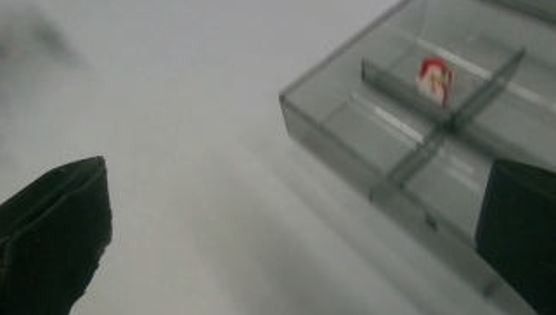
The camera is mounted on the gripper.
(1) What's the depth of the surface at x=40, y=282 in this frame?
(1) 27.5 cm
(2) 6.0 cm
(3) 12.9 cm
Solution: 2
(2) What is the distance between the camera and the surface at x=92, y=177?
(1) 7.6 cm
(2) 4.9 cm
(3) 18.1 cm
(4) 11.7 cm
Solution: 1
(3) the depth at the surface at x=19, y=194?
(1) 15.6 cm
(2) 23.9 cm
(3) 10.1 cm
(4) 6.6 cm
Solution: 4
(4) Estimate depth: the surface at x=414, y=276.
(1) 33.6 cm
(2) 18.0 cm
Solution: 2
(5) How far from the camera would you say the surface at x=517, y=56 is?
(1) 4.4 cm
(2) 12.4 cm
(3) 7.4 cm
(4) 20.8 cm
Solution: 4
(6) Which is the closer of the two, the surface at x=513, y=44 or the surface at x=265, y=71?
(1) the surface at x=265, y=71
(2) the surface at x=513, y=44
Solution: 2
(7) how far is the surface at x=414, y=276 from the surface at x=40, y=282 in real life
(1) 27.8 cm
(2) 16.1 cm
Solution: 2
